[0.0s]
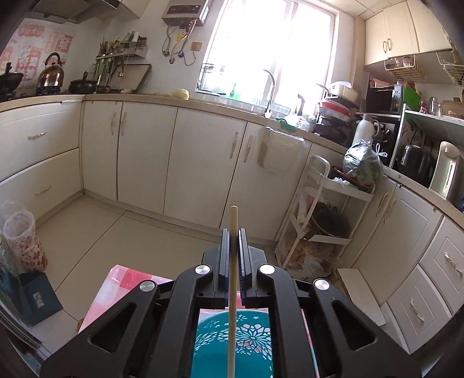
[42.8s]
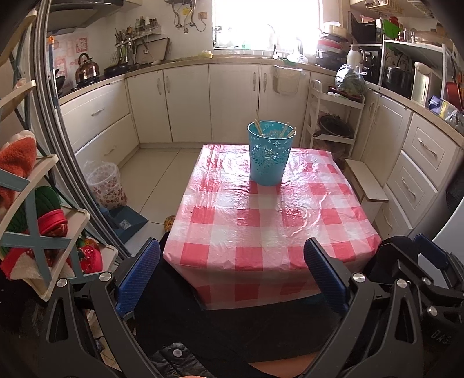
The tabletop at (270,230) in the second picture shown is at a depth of 39.8 centimetres.
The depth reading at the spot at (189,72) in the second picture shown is 111.0 centimetres.
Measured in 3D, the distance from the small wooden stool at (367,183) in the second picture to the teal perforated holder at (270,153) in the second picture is 75.4 centimetres.
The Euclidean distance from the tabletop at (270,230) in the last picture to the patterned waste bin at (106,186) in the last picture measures 93.5 centimetres.
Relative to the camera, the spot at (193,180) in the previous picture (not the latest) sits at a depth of 99.3 centimetres.
